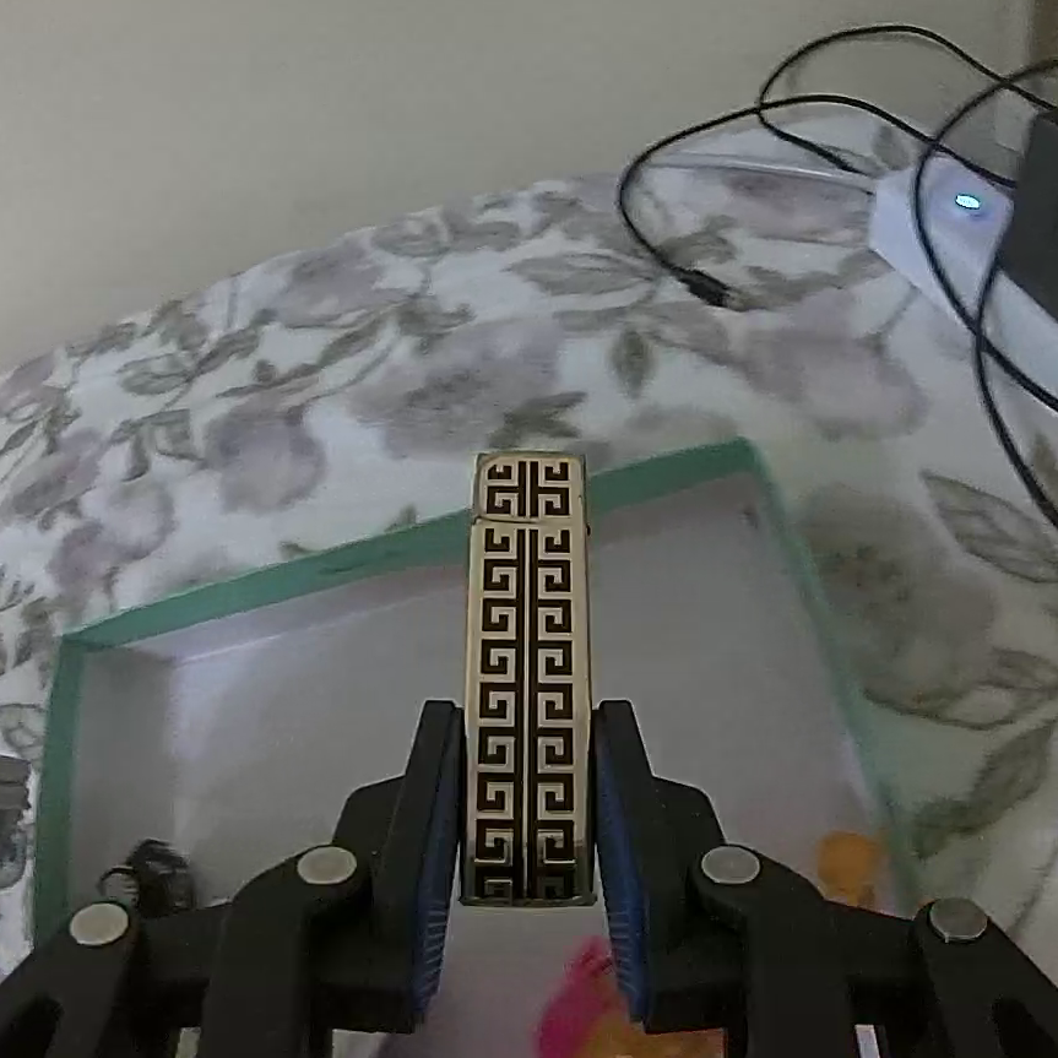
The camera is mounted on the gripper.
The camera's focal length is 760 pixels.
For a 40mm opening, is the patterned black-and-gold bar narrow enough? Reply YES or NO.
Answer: YES
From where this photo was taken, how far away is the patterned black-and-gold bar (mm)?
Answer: About 120mm
